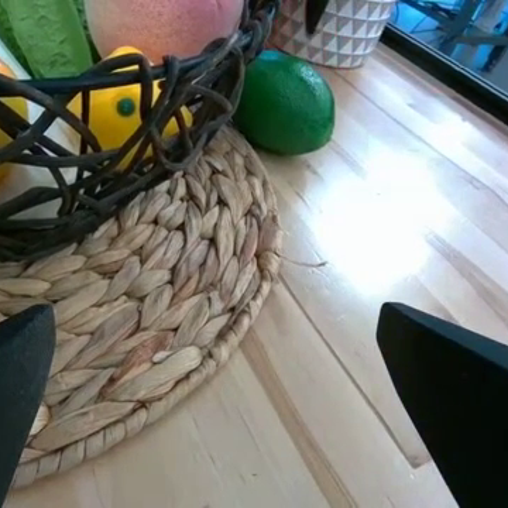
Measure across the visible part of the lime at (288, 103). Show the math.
Actual size ≈ 6.3 cm
Endpoints: (275, 153), (300, 59)
Size in the image = √((300 - 275)² + (153 - 59)²) = 97 px
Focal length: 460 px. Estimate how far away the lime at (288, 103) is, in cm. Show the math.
Distance from the camera = focal length × actual size / size in the image = 460 × 6.3 / 97 = 29.9 cm
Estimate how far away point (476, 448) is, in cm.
7.8
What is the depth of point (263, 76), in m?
0.303
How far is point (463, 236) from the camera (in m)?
0.308
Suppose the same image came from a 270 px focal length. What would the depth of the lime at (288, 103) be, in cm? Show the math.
Distance from the camera = focal length × actual size / size in the image = 270 × 6.3 / 97 = 17.5 cm
